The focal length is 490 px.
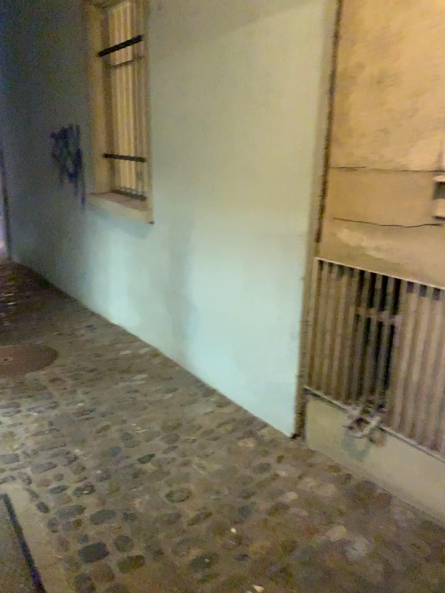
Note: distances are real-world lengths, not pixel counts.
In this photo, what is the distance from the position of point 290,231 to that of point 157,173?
56.9 inches

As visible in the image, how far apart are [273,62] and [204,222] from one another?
0.99 metres

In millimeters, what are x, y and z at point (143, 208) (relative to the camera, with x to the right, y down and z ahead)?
(-570, -597, 3609)

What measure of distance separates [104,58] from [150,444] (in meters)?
3.27

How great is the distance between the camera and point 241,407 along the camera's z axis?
2.71m

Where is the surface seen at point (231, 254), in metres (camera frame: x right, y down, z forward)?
(0.05, -0.19, 2.62)

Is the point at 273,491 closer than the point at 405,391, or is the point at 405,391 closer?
the point at 405,391

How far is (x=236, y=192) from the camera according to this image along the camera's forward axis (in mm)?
2502

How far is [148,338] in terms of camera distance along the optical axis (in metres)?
3.77

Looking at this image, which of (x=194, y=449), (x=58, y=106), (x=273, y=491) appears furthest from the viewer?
(x=58, y=106)

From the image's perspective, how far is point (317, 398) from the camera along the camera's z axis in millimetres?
2240

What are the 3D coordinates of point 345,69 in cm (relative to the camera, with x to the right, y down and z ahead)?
(47, -83, 186)

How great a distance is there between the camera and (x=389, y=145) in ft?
5.77

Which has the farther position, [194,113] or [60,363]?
[60,363]

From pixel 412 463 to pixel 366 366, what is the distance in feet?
1.32

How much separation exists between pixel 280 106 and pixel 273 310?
3.01ft

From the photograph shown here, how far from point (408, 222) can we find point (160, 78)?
2024 mm

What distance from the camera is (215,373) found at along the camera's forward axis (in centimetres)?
293

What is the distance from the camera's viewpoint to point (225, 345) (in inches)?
110

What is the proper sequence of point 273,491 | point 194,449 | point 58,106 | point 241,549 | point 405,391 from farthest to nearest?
point 58,106 → point 194,449 → point 273,491 → point 405,391 → point 241,549

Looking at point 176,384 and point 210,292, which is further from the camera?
point 176,384

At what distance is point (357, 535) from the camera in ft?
5.75

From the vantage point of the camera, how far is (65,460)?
2.27 m
